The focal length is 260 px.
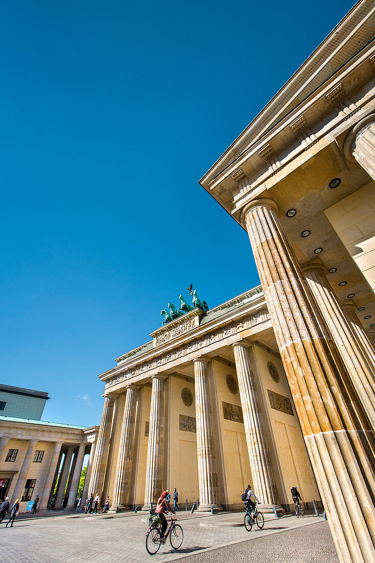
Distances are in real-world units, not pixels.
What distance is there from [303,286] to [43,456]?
37.9m

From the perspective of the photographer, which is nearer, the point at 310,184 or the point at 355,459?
the point at 355,459

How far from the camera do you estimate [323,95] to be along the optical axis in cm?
720

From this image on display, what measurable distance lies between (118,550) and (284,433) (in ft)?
39.2

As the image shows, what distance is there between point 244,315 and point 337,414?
1328cm

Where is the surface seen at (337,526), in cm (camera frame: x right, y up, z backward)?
(225, -368, -395)

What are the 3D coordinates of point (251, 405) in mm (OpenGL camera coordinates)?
(3618, -6990, -14883)

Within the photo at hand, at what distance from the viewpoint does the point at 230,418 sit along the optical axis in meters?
18.7

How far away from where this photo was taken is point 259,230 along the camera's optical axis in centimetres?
761

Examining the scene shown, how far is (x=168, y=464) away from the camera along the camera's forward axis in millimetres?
18906

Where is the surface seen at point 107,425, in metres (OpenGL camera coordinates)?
(-7.74, -13.92, -25.52)

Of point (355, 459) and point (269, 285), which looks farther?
point (269, 285)

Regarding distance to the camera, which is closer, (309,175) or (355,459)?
(355,459)

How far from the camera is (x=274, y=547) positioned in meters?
6.13

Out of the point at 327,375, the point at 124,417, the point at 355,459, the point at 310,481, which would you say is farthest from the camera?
the point at 124,417

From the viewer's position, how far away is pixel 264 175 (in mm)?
8359

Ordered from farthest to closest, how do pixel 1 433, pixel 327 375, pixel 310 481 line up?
pixel 1 433
pixel 310 481
pixel 327 375

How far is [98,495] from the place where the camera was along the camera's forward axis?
2211 cm

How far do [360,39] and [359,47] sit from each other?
181mm

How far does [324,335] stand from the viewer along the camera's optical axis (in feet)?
18.0

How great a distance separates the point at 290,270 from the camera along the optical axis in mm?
6527

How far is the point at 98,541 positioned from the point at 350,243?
1215 cm

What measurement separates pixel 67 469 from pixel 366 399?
4125 centimetres
